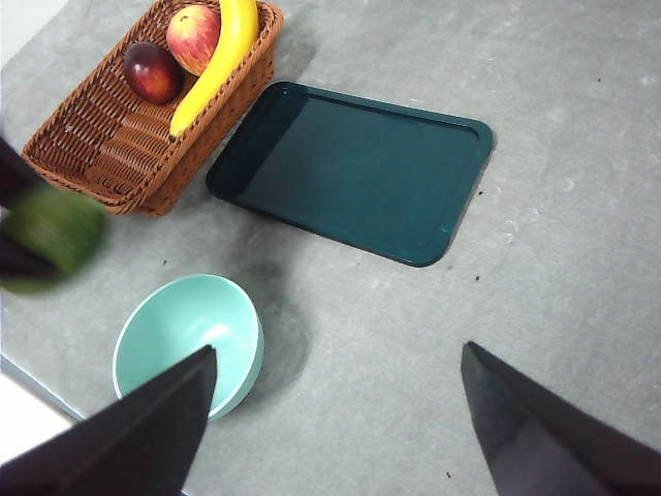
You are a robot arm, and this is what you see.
What depth would a depth sensor at the camera report for the bowl near column 187, row 331? ~42.0 cm
Which has the larger depth value, the basket near column 115, row 145 or the avocado near column 52, row 233? The basket
Give me the depth of the dark tray near column 351, row 171. ~46.4 cm
What's the depth to the surface at column 603, row 306? ~35.3 cm
Checking: how far is the surface at column 183, row 482 from my camera right now? ~10.3 cm
Depth estimate for the surface at column 255, row 160, please. ~50.1 cm
How much distance lies between the avocado near column 52, row 233 and the surface at column 603, row 306, point to point? ~36.5 cm
What distance separates the surface at column 509, row 235 from the camera? ~39.7 cm
